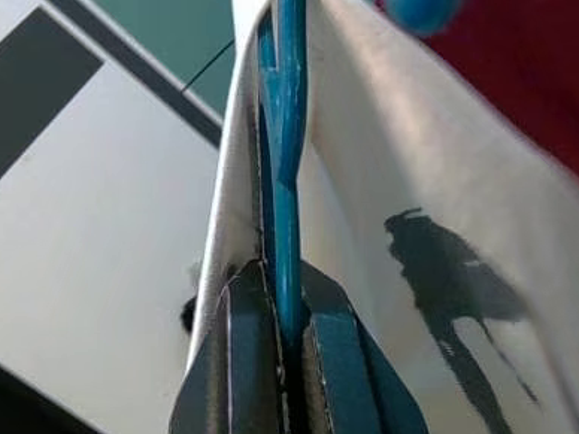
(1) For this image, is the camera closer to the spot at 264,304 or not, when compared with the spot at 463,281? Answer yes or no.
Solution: Yes.
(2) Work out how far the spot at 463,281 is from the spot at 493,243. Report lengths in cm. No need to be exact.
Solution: Just about 2 centimetres.
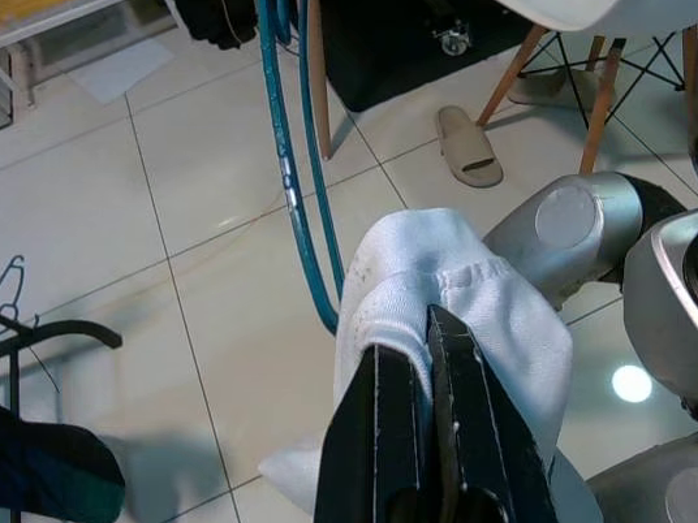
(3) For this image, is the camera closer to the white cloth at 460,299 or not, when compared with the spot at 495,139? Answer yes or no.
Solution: Yes.
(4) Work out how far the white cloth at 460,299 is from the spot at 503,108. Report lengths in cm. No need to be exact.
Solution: Just about 125 centimetres.
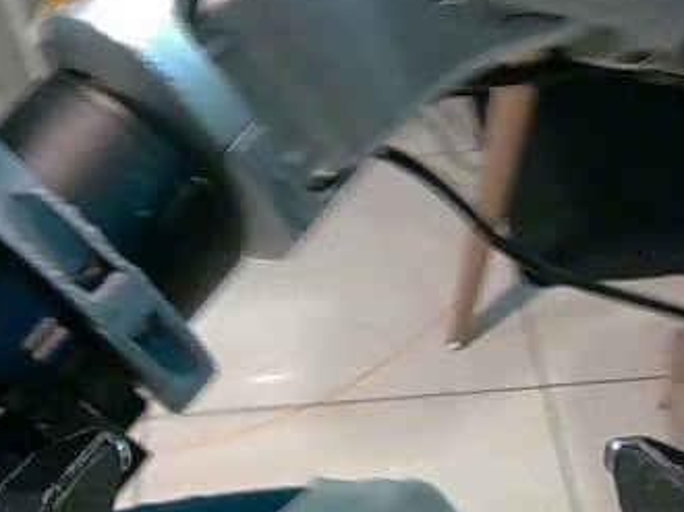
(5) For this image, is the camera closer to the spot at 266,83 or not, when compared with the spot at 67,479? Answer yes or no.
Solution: No.
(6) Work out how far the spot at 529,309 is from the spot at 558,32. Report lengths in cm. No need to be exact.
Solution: Just about 92 centimetres.
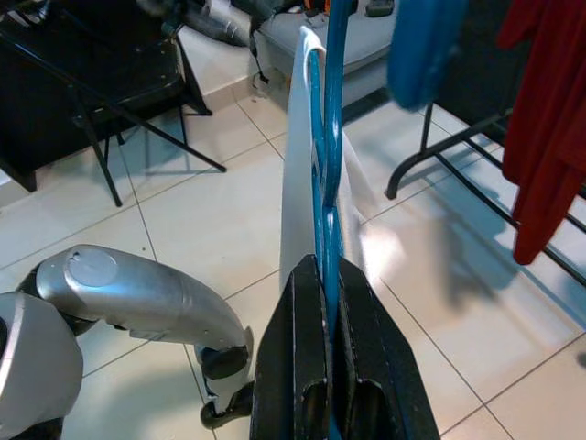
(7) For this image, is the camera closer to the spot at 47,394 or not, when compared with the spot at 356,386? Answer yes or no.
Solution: No.
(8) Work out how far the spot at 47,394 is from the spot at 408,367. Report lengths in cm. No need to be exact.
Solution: Just about 34 centimetres.
